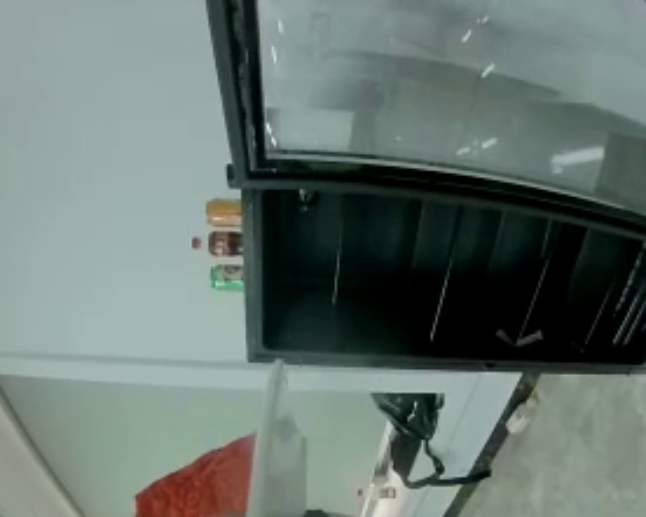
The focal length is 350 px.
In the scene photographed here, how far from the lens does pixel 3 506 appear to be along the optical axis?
1539mm

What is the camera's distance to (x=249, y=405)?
1406mm

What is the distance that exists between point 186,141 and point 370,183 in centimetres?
52.0

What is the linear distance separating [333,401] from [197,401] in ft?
1.978

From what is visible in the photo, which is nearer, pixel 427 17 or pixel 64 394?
pixel 427 17

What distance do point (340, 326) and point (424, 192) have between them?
0.358 m

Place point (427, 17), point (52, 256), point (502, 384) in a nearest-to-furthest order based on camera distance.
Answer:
point (427, 17) < point (52, 256) < point (502, 384)

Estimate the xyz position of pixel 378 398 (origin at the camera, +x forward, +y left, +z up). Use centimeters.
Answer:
(130.2, -22.2, -54.3)

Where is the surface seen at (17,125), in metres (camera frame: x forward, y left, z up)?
(0.778, 0.812, 0.408)

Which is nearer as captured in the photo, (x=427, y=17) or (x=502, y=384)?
(x=427, y=17)

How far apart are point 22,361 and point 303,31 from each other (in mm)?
1594

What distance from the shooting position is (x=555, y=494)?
97.8 cm

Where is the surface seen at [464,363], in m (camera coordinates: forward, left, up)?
(0.714, -0.309, -0.217)

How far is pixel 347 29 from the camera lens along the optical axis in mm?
410

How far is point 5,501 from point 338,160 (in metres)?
3.051

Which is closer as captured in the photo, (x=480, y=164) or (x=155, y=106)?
(x=480, y=164)

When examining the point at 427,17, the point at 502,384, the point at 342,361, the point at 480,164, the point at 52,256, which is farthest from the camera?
the point at 502,384

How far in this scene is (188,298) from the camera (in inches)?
39.83

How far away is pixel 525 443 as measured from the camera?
48.41 inches

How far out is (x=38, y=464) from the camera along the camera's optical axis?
165.6 centimetres

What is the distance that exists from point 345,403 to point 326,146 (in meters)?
1.189

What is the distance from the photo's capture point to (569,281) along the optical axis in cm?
82.1

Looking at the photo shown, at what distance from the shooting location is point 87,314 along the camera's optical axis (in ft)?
3.420
